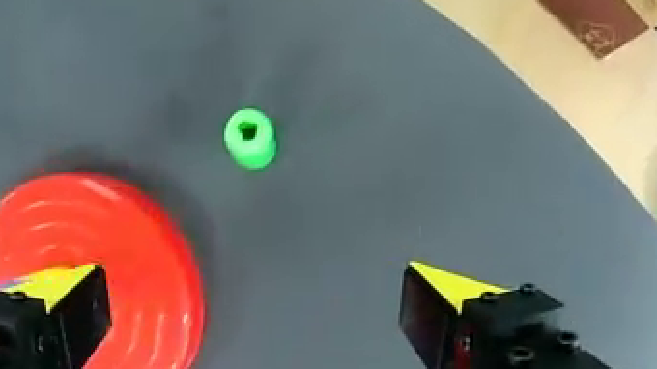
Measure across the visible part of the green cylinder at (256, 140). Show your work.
Real span ≈ 2.6 cm
Edges: (225, 140), (275, 140)
Span in pixels = 275 - 225 = 50 px
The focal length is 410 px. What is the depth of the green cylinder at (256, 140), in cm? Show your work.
Depth = focal length * real span / span in pixels = 410 * 2.6 / 50 = 21.3 cm
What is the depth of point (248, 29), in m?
0.279
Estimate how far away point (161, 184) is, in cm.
25.9
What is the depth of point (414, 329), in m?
0.096
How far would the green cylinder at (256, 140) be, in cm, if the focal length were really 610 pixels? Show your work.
Depth = focal length * real span / span in pixels = 610 * 2.6 / 50 = 31.7 cm
